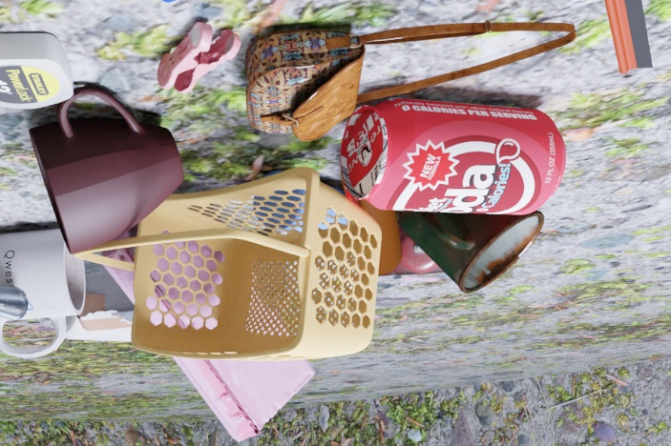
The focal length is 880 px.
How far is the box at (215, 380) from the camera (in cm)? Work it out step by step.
Opposite edges: (105, 268), (314, 374)
Physical size: about 21.2 cm
Size in pixels = sqrt((314 - 105)^2 + (374 - 268)^2) = 234 px
Depth = focal length * physical size / size in pixels = 880 * 21.2 / 234 = 79.7 cm
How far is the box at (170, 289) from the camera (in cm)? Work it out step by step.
Opposite edges: (92, 252), (226, 252)
Physical size: about 13.9 cm
Size in pixels = 226 - 92 = 134 px
Depth = focal length * physical size / size in pixels = 880 * 13.9 / 134 = 91.3 cm
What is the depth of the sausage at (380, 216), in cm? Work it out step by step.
Opposite edges: (345, 184), (383, 275)
Physical size: about 8.1 cm
Size in pixels = sqrt((383 - 345)^2 + (275 - 184)^2) = 99 px
Depth = focal length * physical size / size in pixels = 880 * 8.1 / 99 = 72.0 cm
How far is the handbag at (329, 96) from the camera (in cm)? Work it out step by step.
Opposite edges: (248, 52), (575, 38)
Physical size: about 19.5 cm
Size in pixels = sqrt((575 - 248)^2 + (52 - 38)^2) = 327 px
Depth = focal length * physical size / size in pixels = 880 * 19.5 / 327 = 52.5 cm
